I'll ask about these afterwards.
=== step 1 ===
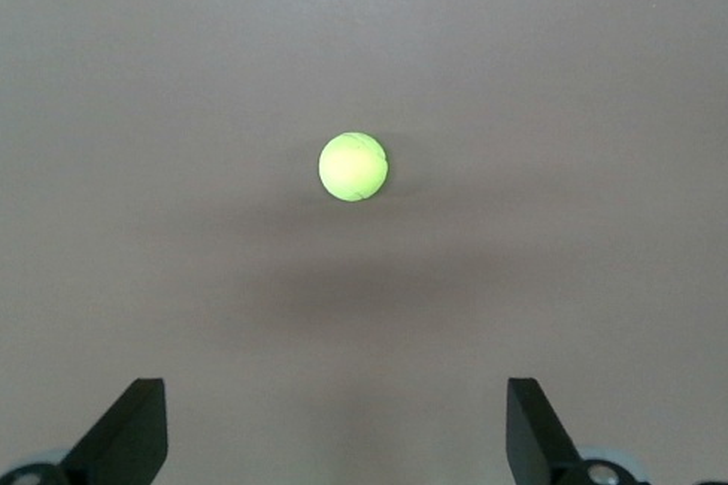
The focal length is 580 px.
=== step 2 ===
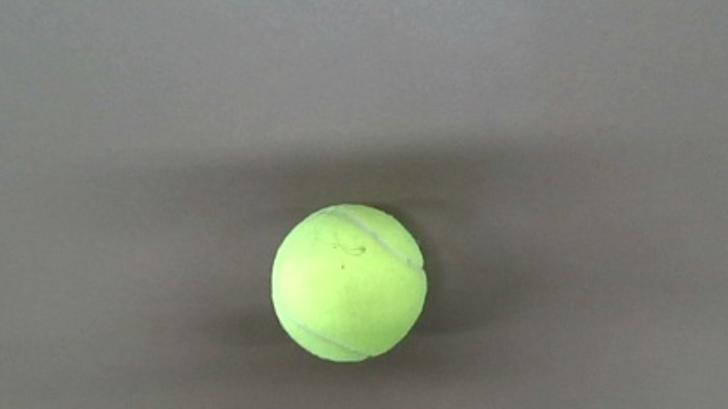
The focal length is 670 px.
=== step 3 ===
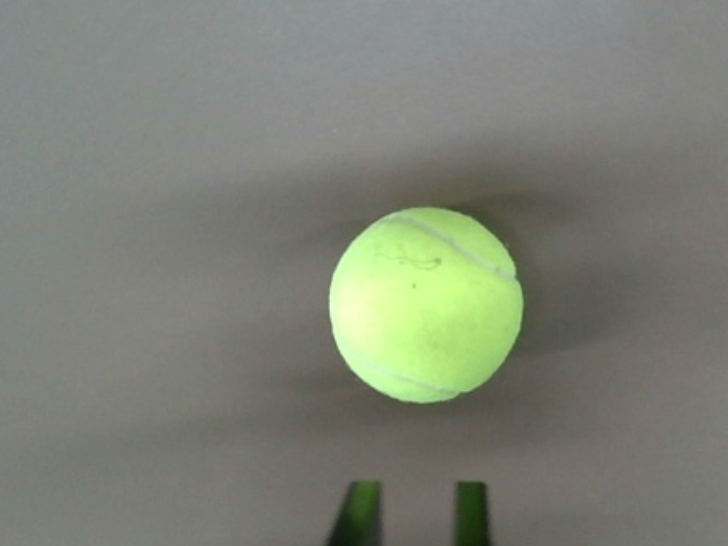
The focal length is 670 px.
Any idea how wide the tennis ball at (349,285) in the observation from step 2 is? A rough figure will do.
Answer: 6 centimetres
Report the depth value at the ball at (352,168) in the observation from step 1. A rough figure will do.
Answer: 54 centimetres
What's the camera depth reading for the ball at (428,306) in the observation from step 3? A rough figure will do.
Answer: 20 centimetres
